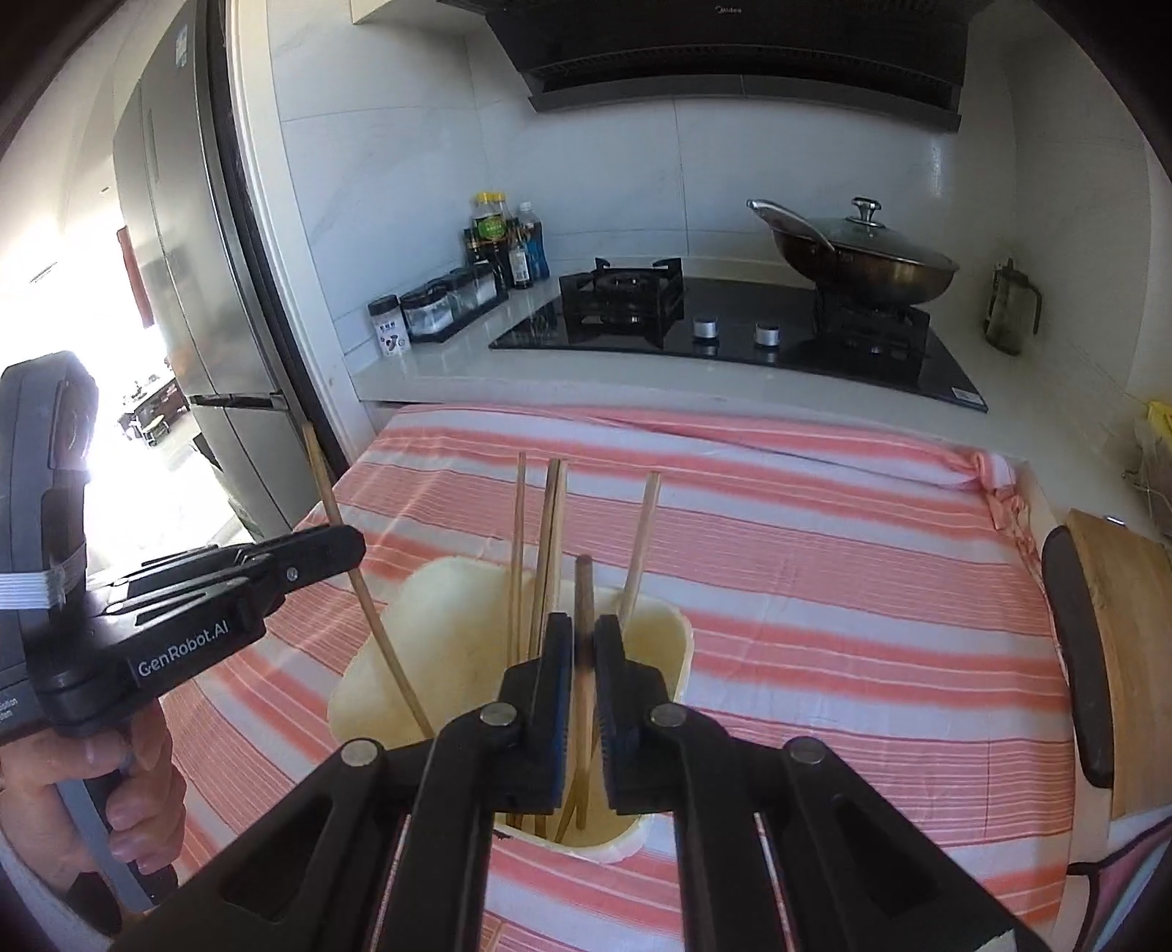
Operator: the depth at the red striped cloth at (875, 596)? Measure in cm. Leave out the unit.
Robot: 32.2
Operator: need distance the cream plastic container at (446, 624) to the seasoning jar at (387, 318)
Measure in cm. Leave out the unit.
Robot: 63.7
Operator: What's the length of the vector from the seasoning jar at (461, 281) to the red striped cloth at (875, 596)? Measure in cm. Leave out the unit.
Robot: 85.8
